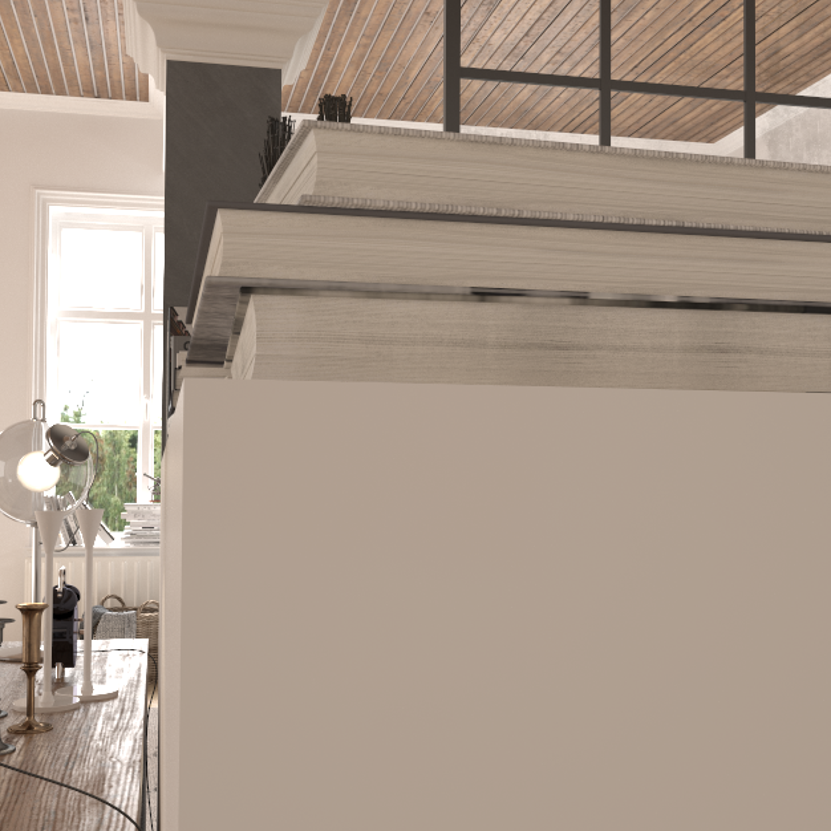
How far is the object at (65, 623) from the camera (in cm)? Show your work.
Opposite edges: (63, 567), (61, 678)
Real span: about 17.0 cm
Span in the image = sqrt((63 - 61)^2 + (678 - 567)^2) = 111 px
Focal length: about 1180 px
Distance = focal length * real span / span in the image = 1180 * 17.0 / 111 = 180.7 cm
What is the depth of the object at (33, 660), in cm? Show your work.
Opposite edges: (30, 602), (29, 734)
Real span: about 15.8 cm
Span in the image = sqrt((30 - 29)^2 + (734 - 602)^2) = 132 px
Distance = focal length * real span / span in the image = 1180 * 15.8 / 132 = 141.2 cm
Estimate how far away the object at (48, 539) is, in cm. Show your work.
Opposite edges: (64, 510), (38, 732)
Real span: about 29.4 cm
Span in the image = sqrt((64 - 38)^2 + (732 - 510)^2) = 224 px
Distance = focal length * real span / span in the image = 1180 * 29.4 / 224 = 154.9 cm
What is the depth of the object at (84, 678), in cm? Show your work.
Opposite edges: (95, 508), (95, 701)
Real span: about 26.8 cm
Span in the image = 701 - 508 = 193 px
Distance = focal length * real span / span in the image = 1180 * 26.8 / 193 = 163.9 cm
